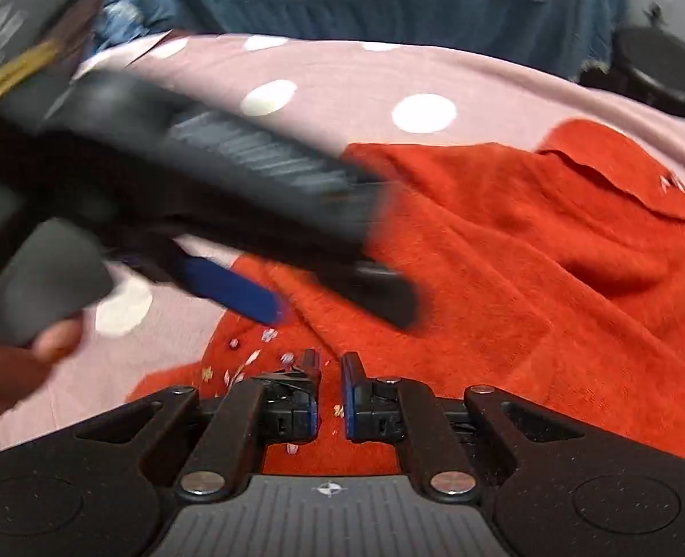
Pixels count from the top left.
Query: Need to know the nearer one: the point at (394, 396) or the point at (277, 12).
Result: point at (394, 396)
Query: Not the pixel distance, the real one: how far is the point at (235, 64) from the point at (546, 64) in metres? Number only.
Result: 0.638
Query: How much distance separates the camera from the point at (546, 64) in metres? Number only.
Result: 0.737
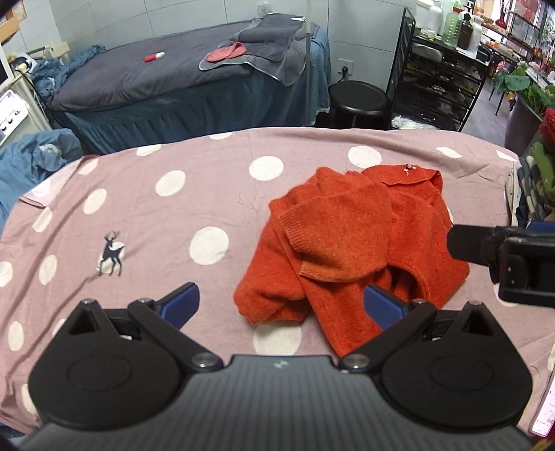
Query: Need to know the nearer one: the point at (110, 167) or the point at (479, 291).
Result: point at (479, 291)
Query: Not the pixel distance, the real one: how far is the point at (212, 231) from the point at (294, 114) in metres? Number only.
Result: 0.769
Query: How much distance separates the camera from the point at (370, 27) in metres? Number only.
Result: 0.977
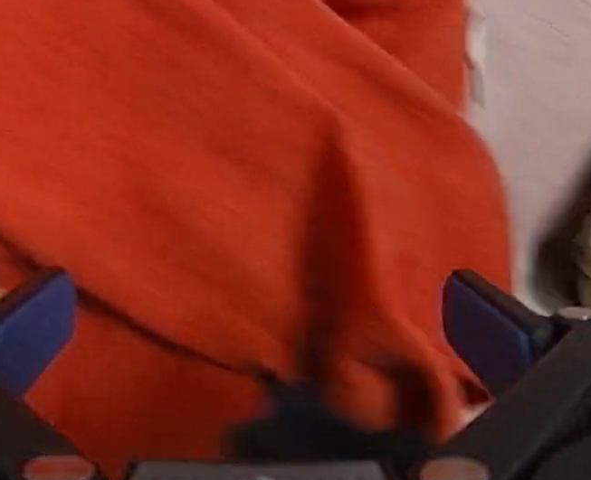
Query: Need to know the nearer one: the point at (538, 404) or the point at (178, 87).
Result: point at (538, 404)
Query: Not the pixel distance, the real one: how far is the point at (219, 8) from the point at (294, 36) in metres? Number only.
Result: 0.034
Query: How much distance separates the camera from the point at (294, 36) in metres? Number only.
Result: 0.261
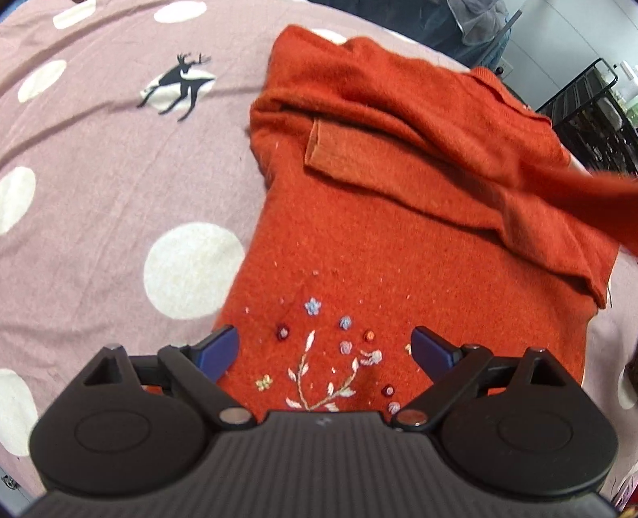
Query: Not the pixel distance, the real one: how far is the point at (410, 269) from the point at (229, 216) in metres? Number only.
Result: 0.143
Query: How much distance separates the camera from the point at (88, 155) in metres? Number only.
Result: 0.184
